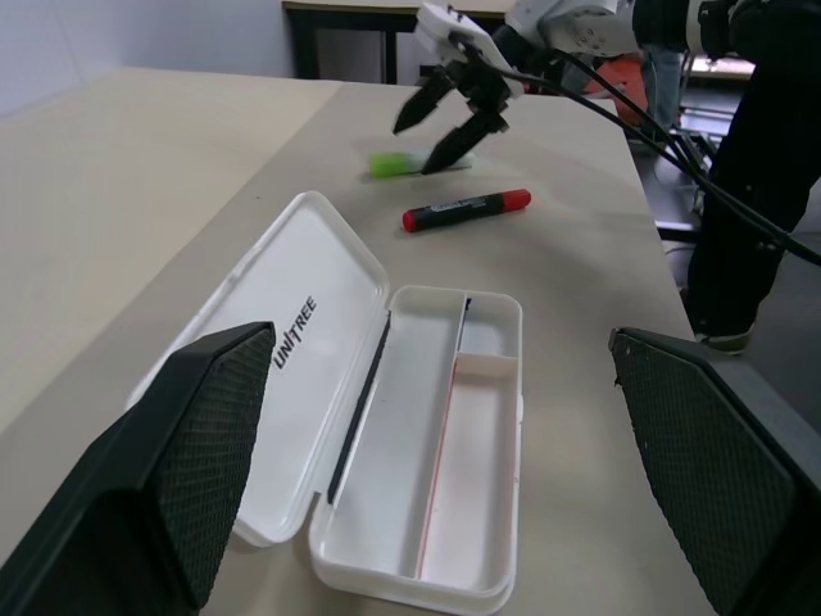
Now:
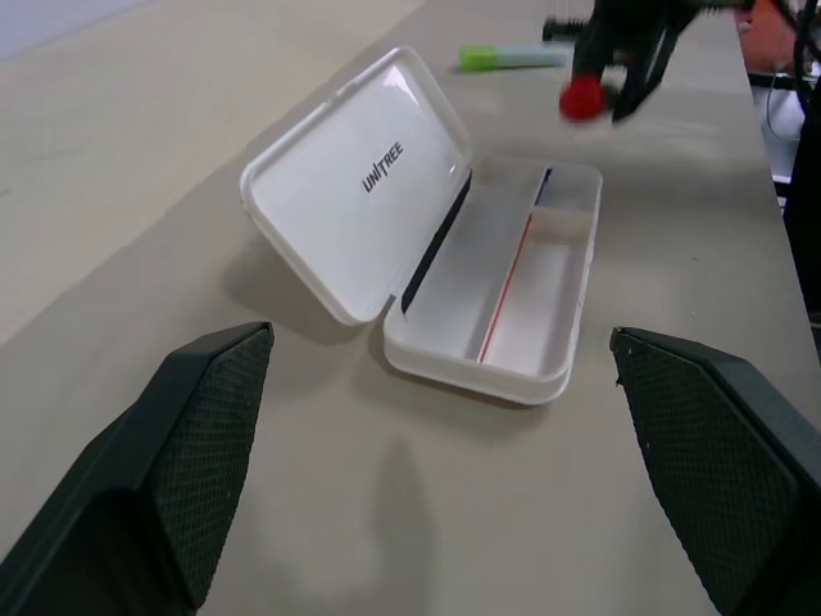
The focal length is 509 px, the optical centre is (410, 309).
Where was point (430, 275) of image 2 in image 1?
[356, 445]
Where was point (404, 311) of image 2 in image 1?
[331, 501]
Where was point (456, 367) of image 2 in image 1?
[395, 585]
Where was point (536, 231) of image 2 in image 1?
[464, 376]
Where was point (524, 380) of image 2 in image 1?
[470, 597]
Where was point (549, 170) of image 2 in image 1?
[469, 299]
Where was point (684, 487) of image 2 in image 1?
on the gripper
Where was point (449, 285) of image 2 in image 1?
[378, 456]
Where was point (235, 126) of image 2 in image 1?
[129, 258]
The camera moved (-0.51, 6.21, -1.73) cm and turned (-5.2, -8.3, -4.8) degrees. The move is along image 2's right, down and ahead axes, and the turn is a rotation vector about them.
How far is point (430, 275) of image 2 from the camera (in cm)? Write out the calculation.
Match in image 1: (356, 445)
Lens distortion: small
With the camera's turn undone = (356, 445) rotated by (5.2, 8.3, 4.8) degrees = (421, 394)
Disparity in y = 394 - 275 = 119 px
Pixels from centre = 394 - 309 = 85 px
Depth = (focal length * move down - pixels from centre * move ahead) / disparity = (509 * 6.21 - 85 * (-1.73)) / 119 = (3160.89 - (-147.05)) / 119 = 3307.94 / 119 = 27.8 cm
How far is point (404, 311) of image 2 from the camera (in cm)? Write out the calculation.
Match in image 1: (331, 501)
Lens distortion: small
With the camera's turn undone = (331, 501) rotated by (5.2, 8.3, 4.8) degrees = (393, 444)
Disparity in y = 444 - 311 = 133 px
Pixels from centre = 444 - 309 = 135 px
Depth = (focal length * move down - pixels from centre * move ahead) / disparity = (509 * 6.21 - 135 * (-1.73)) / 133 = (3160.89 - (-233.55)) / 133 = 3394.44 / 133 = 25.5 cm
